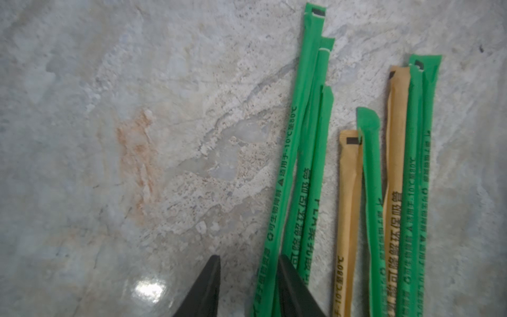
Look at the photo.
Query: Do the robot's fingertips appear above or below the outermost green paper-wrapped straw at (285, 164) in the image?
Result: below
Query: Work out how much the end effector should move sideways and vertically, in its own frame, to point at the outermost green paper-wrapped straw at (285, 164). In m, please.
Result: right by 0.020 and up by 0.040
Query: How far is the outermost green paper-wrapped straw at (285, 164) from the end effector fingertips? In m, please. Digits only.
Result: 0.053
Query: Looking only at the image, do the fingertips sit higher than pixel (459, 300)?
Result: yes
